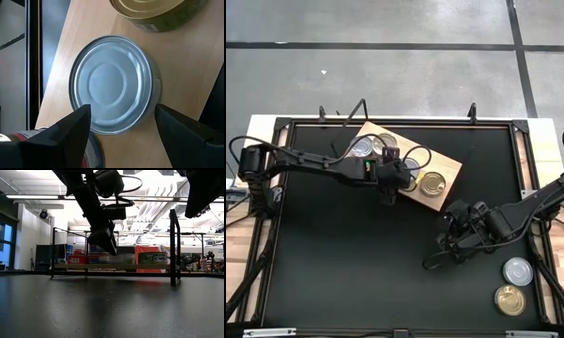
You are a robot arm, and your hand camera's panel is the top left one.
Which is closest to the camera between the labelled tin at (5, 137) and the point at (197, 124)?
The point at (197, 124)
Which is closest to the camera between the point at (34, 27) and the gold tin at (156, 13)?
The gold tin at (156, 13)
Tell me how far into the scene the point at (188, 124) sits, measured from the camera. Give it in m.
0.073 m
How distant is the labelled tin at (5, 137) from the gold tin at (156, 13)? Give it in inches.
5.9 in
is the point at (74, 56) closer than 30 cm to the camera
Yes
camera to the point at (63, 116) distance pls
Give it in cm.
20.1 cm
